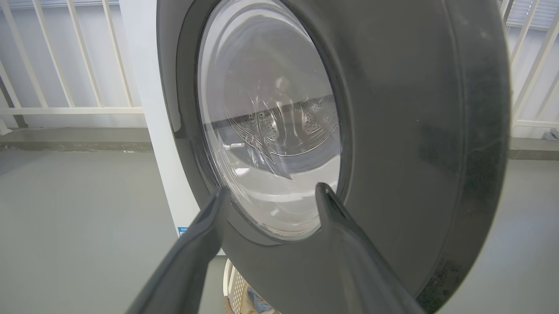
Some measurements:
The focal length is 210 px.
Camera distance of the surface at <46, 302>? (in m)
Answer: The camera is 0.470 m from the surface at <46, 302>.
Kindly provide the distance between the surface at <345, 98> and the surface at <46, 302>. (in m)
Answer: roughly 0.791 m
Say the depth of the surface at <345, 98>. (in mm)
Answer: 114 mm or so.
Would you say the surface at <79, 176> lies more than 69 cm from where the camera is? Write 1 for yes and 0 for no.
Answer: 1
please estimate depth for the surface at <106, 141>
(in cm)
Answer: Maybe 114.2 cm.
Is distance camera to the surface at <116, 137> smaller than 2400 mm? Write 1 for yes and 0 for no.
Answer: 1
